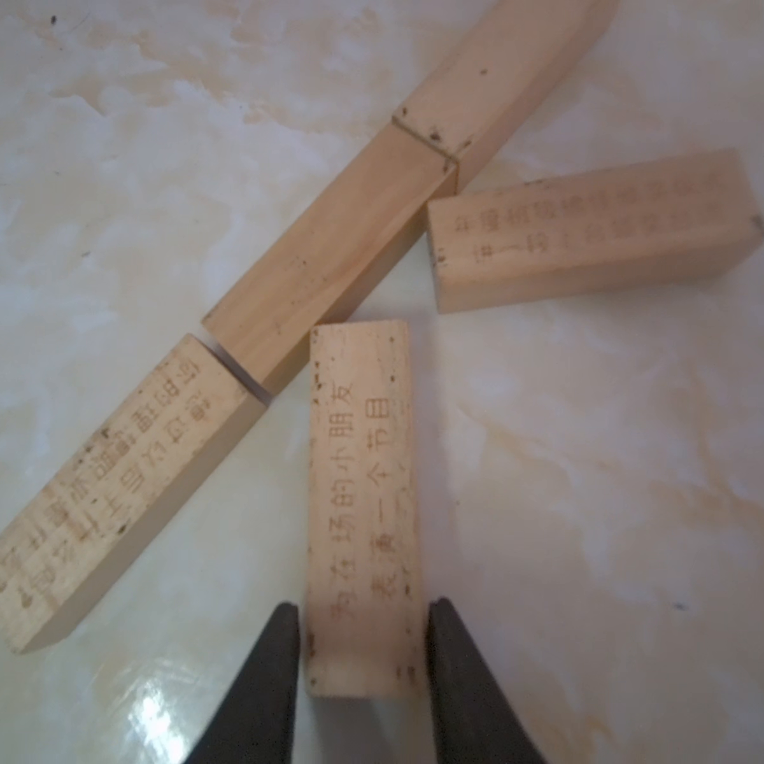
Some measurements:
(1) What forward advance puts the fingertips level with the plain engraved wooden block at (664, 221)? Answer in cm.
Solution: approximately 4.5 cm
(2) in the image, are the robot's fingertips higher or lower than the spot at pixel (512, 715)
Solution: higher
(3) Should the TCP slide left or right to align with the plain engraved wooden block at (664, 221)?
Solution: right
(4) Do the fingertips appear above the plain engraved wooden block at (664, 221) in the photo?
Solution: no
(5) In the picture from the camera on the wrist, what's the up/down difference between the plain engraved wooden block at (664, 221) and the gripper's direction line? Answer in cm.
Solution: 7.4 cm up
